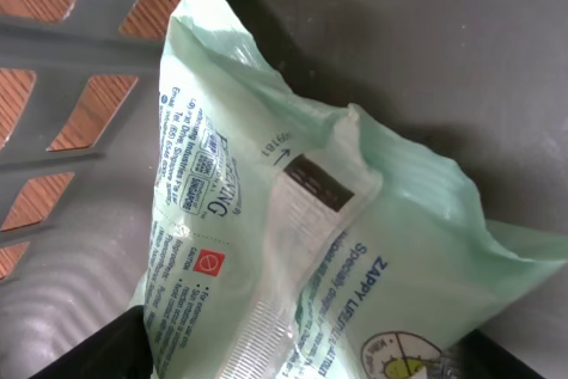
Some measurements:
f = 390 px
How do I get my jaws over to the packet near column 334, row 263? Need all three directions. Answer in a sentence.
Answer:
0.9 centimetres to the right, 3.0 centimetres up and 1.4 centimetres back to get there.
